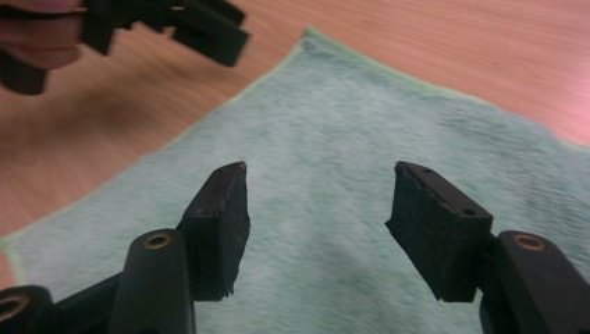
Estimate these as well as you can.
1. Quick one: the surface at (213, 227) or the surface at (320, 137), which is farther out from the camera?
The surface at (320, 137), by depth.
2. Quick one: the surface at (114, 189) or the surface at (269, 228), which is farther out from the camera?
The surface at (114, 189), by depth.
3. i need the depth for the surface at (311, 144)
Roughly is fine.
Its depth is about 193 mm.
